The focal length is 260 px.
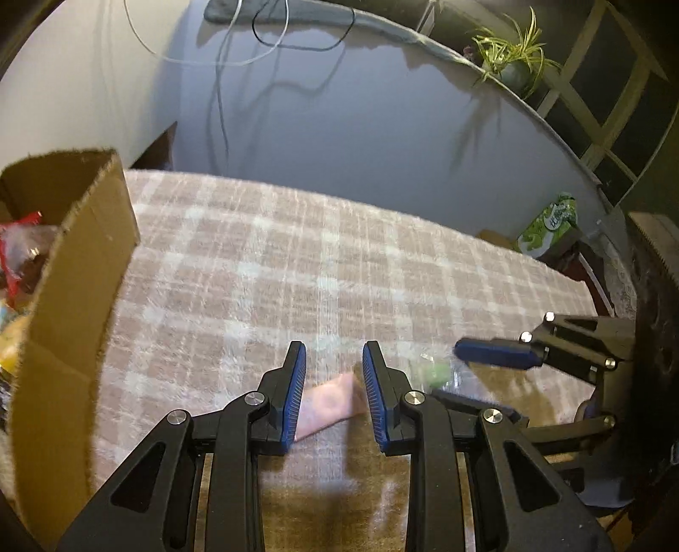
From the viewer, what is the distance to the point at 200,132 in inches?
18.50

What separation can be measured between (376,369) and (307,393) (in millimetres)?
35

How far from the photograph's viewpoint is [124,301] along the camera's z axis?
0.104 meters

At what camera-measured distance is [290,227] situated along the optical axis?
0.540ft

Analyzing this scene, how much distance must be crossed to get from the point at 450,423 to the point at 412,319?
93mm

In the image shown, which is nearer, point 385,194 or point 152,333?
point 152,333

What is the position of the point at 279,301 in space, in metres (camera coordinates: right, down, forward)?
(-0.029, 0.011, 0.135)

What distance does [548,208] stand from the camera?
0.608 meters

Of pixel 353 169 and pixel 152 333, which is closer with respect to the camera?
pixel 152 333

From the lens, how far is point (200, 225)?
144 millimetres

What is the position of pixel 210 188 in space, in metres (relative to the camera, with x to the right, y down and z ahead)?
(-0.088, -0.066, 0.163)

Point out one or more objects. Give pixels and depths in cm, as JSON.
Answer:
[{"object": "pink packet", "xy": [327, 404], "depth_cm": 10.9}]

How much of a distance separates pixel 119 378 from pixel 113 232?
2.77 inches

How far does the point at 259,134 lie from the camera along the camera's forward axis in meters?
0.497

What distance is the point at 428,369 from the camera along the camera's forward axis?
0.451 feet

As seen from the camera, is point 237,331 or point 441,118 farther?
point 441,118

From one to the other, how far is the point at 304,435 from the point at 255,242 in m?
0.108

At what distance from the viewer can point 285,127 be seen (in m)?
0.489
